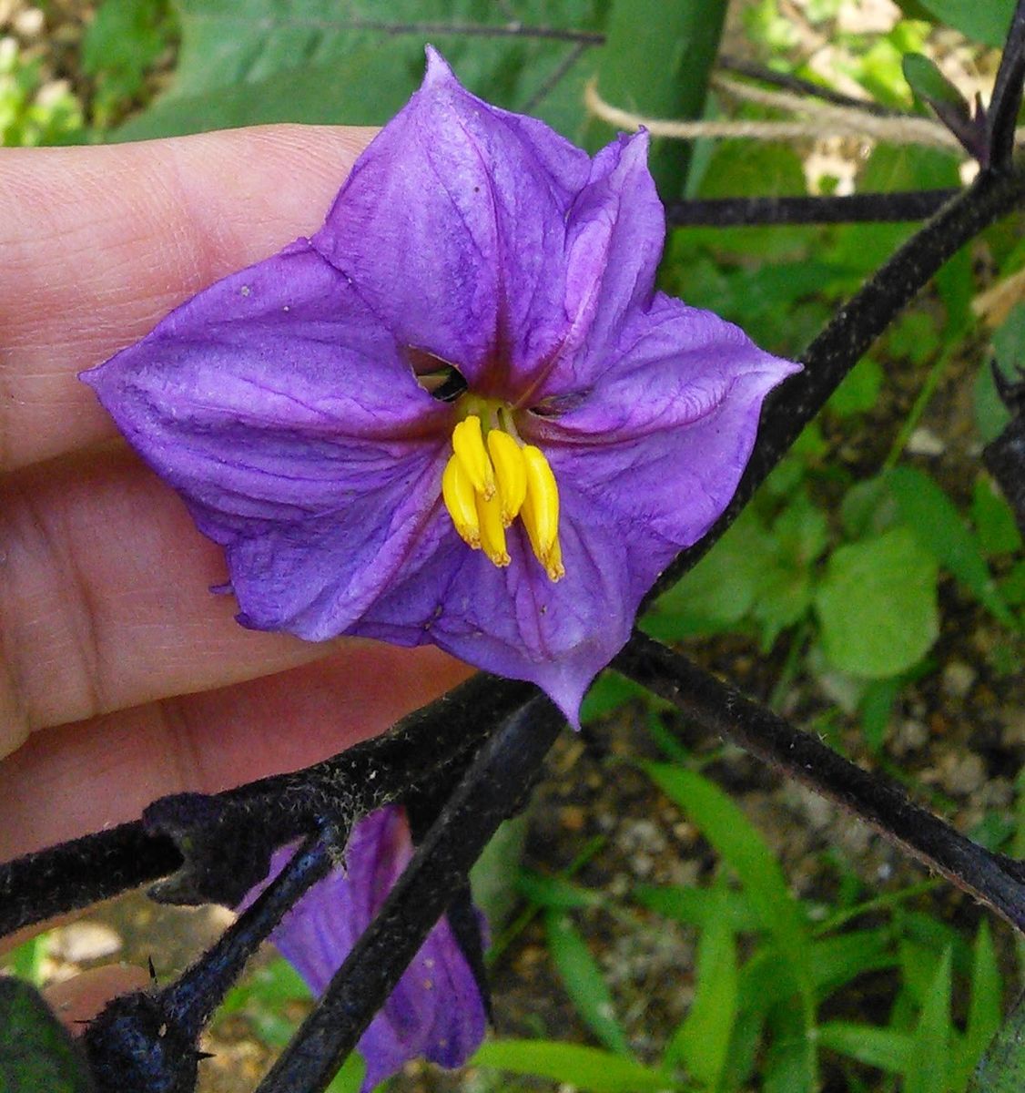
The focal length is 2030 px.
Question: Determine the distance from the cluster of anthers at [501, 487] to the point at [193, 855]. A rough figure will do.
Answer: It comes to 3 cm.

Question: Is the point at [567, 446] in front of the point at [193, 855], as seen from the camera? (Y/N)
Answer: N.

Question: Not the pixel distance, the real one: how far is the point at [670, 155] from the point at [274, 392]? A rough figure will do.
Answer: 6 cm or so.

